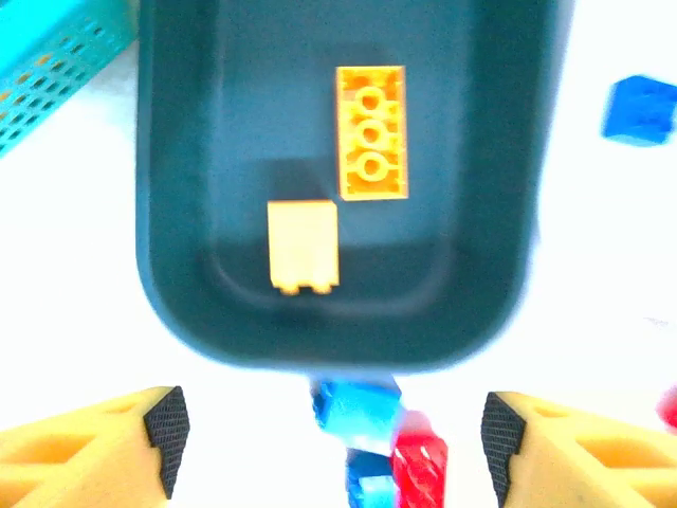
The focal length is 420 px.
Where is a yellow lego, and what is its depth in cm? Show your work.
Pixel: (370, 92)
Edge pixels: (369, 67), (373, 199)
Size in the image = sqrt((373 - 369)^2 + (199 - 67)^2) = 132 px
Physical size ≈ 6.5 cm
Distance = focal length * physical size / size in the image = 420 * 6.5 / 132 = 20.7 cm
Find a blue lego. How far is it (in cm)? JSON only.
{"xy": [642, 103], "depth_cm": 21.8}
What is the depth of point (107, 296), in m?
0.23
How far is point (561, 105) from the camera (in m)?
0.23
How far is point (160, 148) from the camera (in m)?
0.17
